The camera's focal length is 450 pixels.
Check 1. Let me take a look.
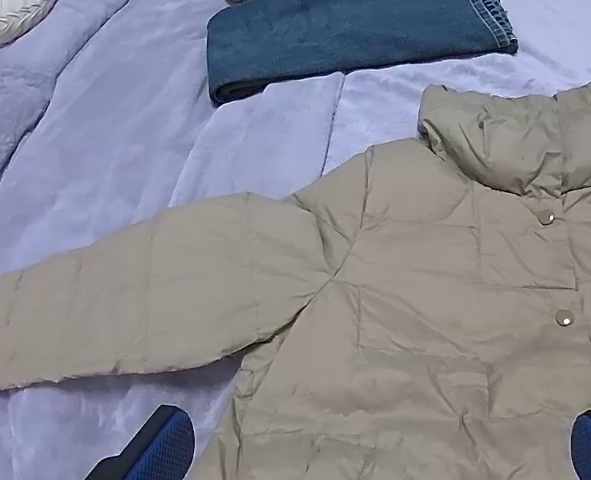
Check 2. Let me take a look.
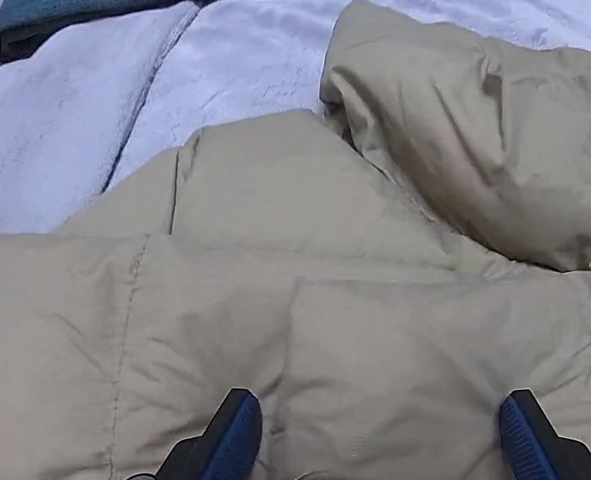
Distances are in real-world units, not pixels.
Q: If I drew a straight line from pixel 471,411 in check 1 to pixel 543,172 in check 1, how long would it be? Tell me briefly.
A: Roughly 23.3 centimetres.
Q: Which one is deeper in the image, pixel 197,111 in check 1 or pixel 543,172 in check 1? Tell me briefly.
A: Pixel 197,111 in check 1, it's more distant.
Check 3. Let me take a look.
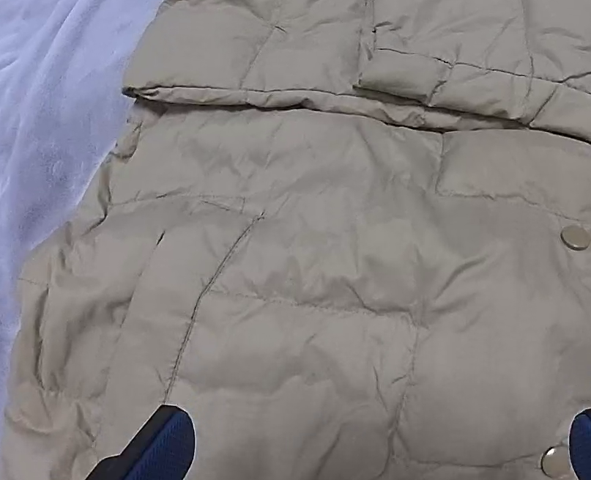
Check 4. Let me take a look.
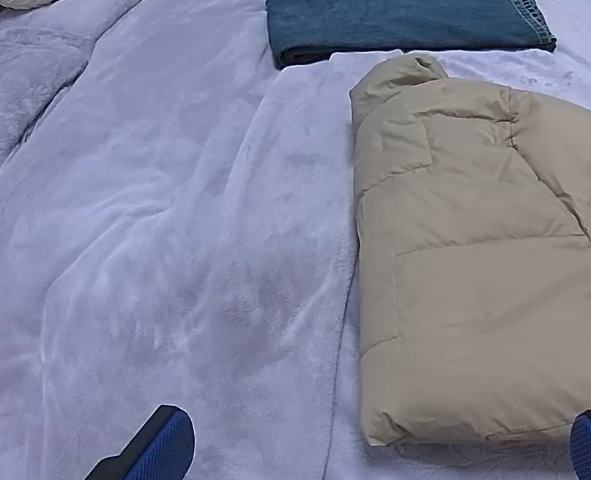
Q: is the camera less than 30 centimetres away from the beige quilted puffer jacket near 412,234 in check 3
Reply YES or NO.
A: YES
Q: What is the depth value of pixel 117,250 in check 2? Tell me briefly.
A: It's roughly 13.1 centimetres from the lens.
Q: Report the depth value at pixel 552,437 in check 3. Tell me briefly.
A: Roughly 14.7 centimetres.
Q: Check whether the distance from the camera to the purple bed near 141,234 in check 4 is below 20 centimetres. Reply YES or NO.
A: NO
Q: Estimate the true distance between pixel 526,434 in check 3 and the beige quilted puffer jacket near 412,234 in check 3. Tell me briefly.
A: Best guess: 9.5 centimetres.
